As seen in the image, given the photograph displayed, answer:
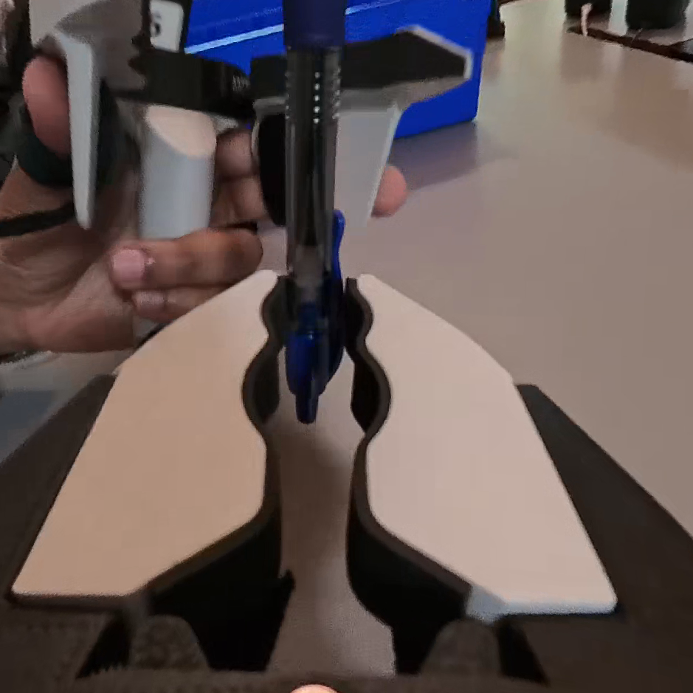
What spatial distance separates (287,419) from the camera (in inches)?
10.17

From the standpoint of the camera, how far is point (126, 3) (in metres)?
0.115

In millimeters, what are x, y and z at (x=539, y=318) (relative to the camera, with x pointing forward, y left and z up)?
(285, -90, 15)

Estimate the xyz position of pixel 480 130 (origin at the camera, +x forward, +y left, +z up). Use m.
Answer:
(0.458, -0.103, 0.170)

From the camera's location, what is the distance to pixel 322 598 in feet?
0.646

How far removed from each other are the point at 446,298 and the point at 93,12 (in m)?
0.219

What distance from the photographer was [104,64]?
142 millimetres

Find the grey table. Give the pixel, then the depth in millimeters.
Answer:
[684, 296], 283 millimeters

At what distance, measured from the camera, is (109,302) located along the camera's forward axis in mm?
238

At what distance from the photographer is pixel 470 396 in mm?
95

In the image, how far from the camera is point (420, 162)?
430mm

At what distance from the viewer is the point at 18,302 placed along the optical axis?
24.4 cm
